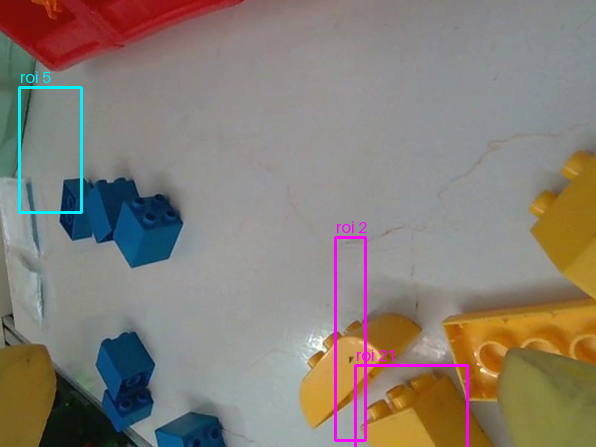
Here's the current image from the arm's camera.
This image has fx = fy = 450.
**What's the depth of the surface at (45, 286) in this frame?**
21.4 inches

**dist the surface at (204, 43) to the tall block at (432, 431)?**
9.4 inches

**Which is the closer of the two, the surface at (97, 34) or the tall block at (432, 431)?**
the tall block at (432, 431)

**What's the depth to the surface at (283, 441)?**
11.1 inches

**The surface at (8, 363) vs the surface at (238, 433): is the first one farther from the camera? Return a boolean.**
false

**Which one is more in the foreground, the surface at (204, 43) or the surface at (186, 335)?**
the surface at (204, 43)

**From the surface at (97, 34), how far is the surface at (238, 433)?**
11.2 inches

